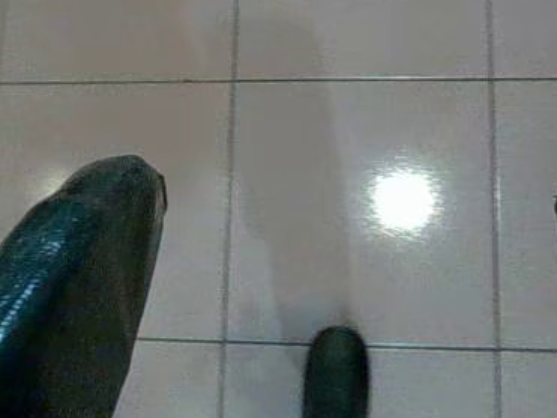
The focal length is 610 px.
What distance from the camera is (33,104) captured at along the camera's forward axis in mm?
747

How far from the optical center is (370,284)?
0.665m

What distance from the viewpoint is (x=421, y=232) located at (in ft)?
2.169

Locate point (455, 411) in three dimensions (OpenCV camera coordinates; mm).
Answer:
(186, 210, 641)

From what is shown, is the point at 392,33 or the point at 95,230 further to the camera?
the point at 392,33

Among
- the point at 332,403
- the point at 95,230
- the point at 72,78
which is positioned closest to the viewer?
the point at 95,230

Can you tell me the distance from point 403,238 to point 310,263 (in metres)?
0.107

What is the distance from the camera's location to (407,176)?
0.669m

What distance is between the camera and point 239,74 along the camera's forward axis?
0.709m

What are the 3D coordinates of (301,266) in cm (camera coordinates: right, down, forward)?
(2.6, 6.3, 67.9)

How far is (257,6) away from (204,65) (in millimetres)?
95

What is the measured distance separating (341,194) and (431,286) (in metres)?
0.140

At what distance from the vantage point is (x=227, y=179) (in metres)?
0.700

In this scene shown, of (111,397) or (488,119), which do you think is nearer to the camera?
(111,397)

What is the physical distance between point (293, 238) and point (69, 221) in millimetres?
612

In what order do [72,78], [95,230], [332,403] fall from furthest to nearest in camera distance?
[72,78] → [332,403] → [95,230]

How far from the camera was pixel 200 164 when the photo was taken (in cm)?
70.6

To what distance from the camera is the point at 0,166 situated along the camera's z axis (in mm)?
745

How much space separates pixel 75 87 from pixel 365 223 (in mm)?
386

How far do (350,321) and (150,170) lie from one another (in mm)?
588

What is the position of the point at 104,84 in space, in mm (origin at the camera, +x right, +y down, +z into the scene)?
(-210, -151, 734)

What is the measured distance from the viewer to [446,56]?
673mm
